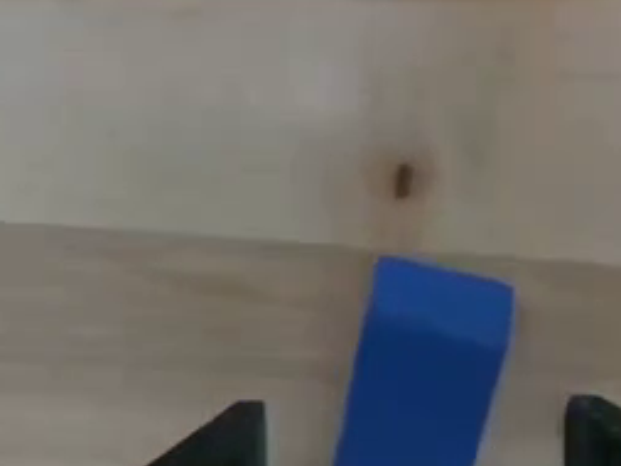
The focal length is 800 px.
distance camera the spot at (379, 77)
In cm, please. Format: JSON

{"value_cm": 10.1}

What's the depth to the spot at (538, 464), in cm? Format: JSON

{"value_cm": 11.1}

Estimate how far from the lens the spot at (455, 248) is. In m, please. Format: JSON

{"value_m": 0.105}

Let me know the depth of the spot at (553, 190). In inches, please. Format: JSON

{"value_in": 4.0}

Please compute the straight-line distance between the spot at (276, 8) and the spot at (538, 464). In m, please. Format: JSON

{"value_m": 0.071}

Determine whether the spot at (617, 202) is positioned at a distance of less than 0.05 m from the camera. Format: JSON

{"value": false}

